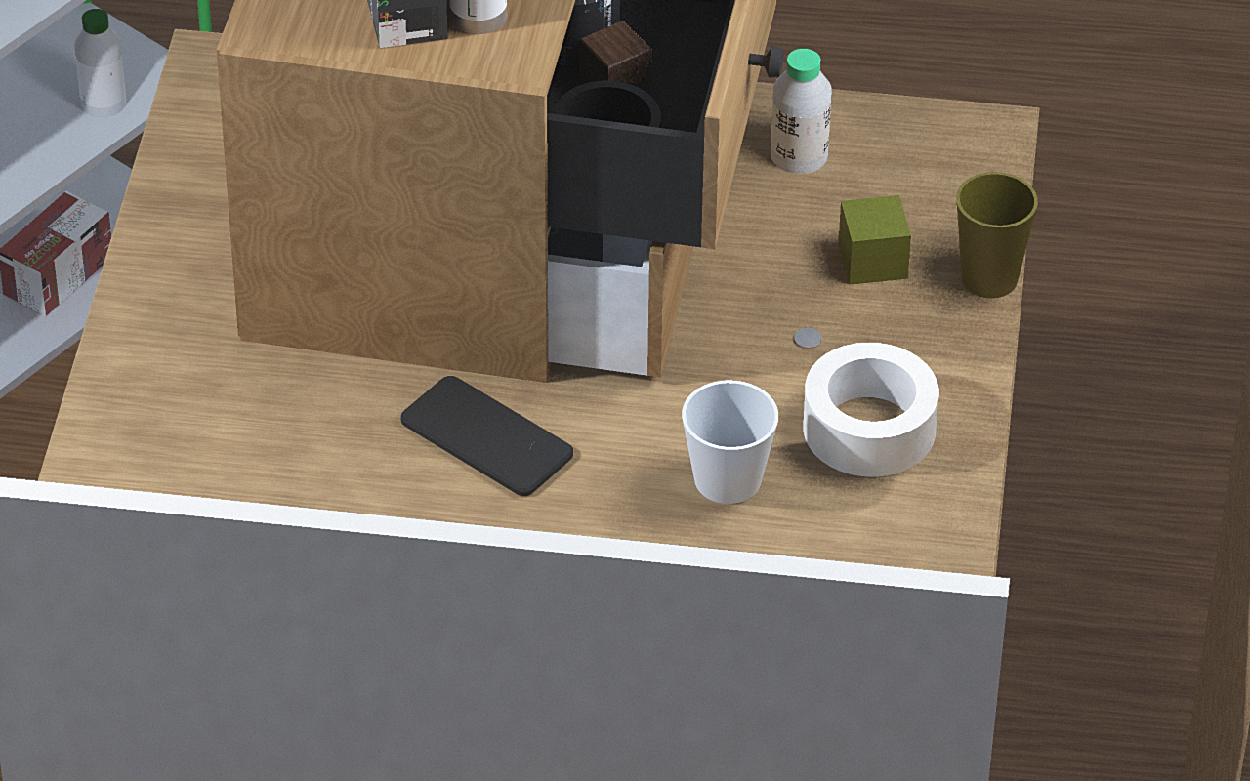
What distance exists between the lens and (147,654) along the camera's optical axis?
3659 mm

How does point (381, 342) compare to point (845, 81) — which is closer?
point (381, 342)

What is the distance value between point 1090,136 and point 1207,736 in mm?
1277

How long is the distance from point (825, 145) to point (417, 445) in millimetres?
510

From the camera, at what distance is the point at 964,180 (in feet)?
13.29

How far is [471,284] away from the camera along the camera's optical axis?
3795mm

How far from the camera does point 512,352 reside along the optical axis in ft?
12.62

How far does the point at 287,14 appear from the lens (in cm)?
369.5

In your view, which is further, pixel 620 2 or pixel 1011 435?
pixel 1011 435

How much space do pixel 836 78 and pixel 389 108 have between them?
1939 millimetres

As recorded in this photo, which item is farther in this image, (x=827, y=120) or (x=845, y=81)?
(x=845, y=81)

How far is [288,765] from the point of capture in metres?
3.74

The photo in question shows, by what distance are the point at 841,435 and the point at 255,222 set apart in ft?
1.75

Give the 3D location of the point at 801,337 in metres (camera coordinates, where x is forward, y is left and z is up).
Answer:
(3.903, -0.155, 0.047)

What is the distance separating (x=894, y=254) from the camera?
12.907ft

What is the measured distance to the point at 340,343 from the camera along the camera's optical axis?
387.6 cm

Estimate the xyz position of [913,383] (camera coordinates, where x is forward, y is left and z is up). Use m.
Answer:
(3.804, -0.247, 0.006)
